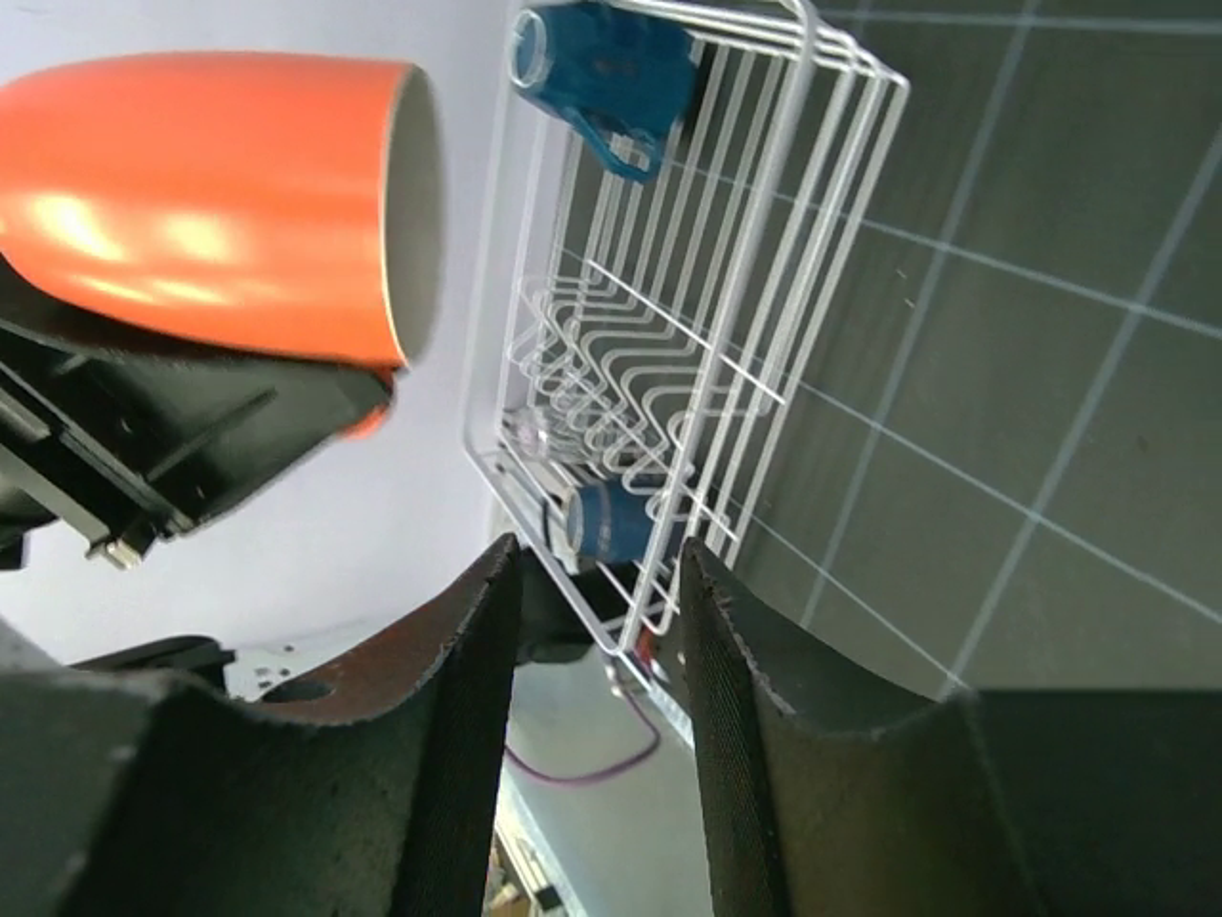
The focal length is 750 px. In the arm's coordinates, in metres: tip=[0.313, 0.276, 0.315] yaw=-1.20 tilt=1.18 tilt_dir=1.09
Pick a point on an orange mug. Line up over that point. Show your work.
Orange mug: pixel (243, 201)
Going straight down, the gripper lands at: (1214, 464)
Error right in the picture ≈ -0.071 m
Error up in the picture ≈ 0.074 m
Picture right, in the arm's axes = (cos(yaw), sin(yaw)) = (cos(-1.20), sin(-1.20)) = (0.362, -0.932)
Picture up, in the arm's axes = (-sin(yaw), cos(yaw)) = (0.932, 0.362)
Move = error right × picture right + error up × picture up = -0.071 × (0.362, -0.932) + 0.074 × (0.932, 0.362) = (0.043, 0.093) m
New position = tip + move = (0.313, 0.276) + (0.043, 0.093) = (0.356, 0.369) m
Length of the move = √(0.043² + 0.093²) = 0.102 m
Lined up before moving (within 0.02 m)? 0.102 ≥ 0.02, so no
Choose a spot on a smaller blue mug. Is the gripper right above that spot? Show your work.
Smaller blue mug: pixel (608, 67)
Going straight down, the gripper lands at: (1214, 464)
Error right in the picture ≈ -0.320 m
Error up in the picture ≈ 0.239 m
Picture right, in the arm's axes = (cos(yaw), sin(yaw)) = (cos(-1.20), sin(-1.20)) = (0.362, -0.932)
Picture up, in the arm's axes = (-sin(yaw), cos(yaw)) = (0.932, 0.362)
Move = error right × picture right + error up × picture up = -0.320 × (0.362, -0.932) + 0.239 × (0.932, 0.362) = (0.107, 0.385) m
New position = tip + move = (0.313, 0.276) + (0.107, 0.385) = (0.420, 0.661) m
Length of the move = √(0.107² + 0.385²) = 0.400 m
Lined up (within 0.02 m)? 0.400 ≥ 0.02, so no
